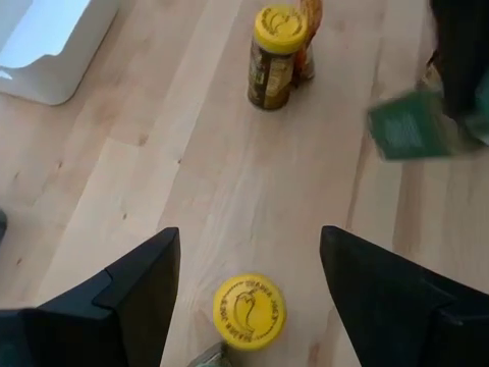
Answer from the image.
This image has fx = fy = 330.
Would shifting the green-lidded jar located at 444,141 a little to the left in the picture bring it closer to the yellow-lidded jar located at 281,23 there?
yes

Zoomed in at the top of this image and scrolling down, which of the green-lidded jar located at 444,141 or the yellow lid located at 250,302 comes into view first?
the green-lidded jar

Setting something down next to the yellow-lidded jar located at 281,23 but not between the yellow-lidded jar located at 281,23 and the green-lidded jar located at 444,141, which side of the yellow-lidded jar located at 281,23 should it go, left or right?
left

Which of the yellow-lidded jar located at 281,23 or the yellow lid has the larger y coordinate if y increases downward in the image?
the yellow lid

